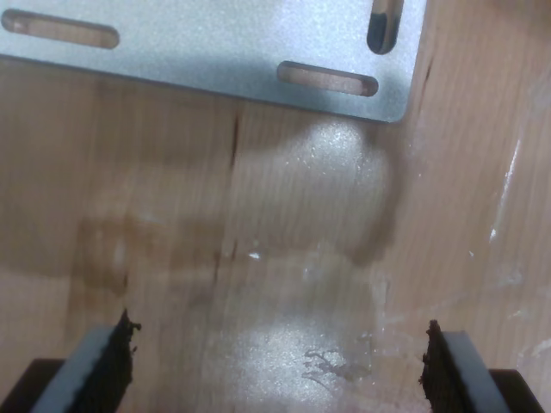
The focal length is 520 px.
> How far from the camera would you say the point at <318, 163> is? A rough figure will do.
~17 centimeters
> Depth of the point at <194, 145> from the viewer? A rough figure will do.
~16 centimeters
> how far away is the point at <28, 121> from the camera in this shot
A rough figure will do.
~15 centimeters
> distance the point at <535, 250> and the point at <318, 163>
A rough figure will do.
~8 centimeters
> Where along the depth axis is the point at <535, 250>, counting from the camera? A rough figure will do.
~18 centimeters
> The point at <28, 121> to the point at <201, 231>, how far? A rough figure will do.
~6 centimeters
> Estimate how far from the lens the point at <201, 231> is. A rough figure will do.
~16 centimeters
